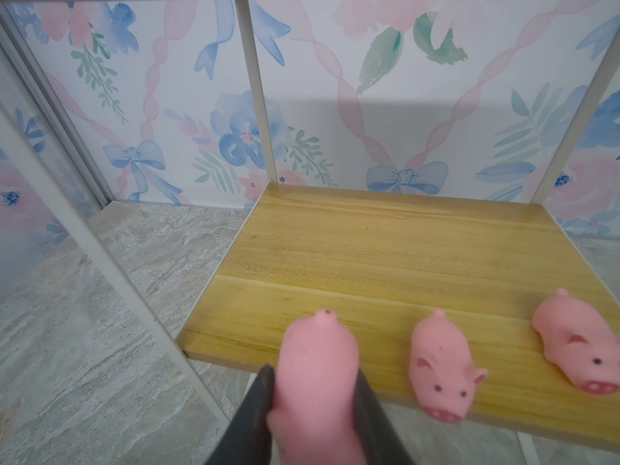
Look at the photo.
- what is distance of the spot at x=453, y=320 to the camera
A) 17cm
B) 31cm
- A)
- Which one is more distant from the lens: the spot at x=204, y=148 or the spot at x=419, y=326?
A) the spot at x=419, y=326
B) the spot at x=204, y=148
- B)
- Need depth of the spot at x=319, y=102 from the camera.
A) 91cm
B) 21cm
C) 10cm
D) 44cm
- D)
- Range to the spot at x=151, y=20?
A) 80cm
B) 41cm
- B)
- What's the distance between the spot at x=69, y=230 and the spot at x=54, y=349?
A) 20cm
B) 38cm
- B)
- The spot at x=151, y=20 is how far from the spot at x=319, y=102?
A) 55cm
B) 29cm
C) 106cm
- B)
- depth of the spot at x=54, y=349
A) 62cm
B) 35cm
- B)
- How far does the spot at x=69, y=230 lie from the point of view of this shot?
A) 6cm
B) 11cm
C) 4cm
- B)
